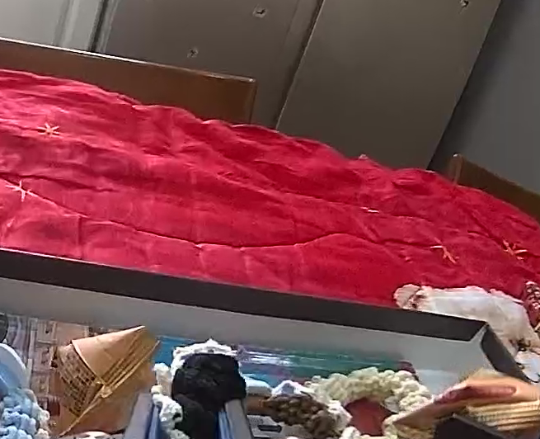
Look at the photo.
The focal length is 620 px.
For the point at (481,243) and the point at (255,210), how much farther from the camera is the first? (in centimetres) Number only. 11.2
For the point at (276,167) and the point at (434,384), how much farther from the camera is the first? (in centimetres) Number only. 19.5
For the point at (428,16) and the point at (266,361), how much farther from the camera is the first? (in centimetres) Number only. 113.4
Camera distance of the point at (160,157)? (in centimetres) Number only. 46.7
